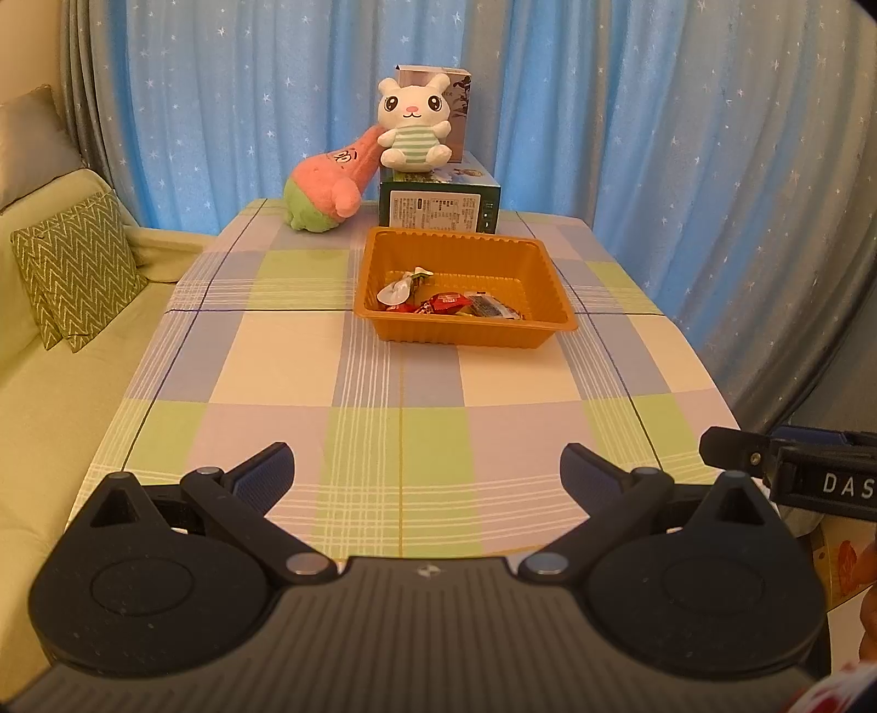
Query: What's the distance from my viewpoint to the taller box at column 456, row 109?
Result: 67.1 cm.
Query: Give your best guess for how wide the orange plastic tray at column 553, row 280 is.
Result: 27.4 cm.
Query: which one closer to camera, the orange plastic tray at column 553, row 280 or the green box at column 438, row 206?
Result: The orange plastic tray.
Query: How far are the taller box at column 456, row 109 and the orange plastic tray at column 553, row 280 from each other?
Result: 39.0 cm.
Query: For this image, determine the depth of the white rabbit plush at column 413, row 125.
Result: 60.7 cm.
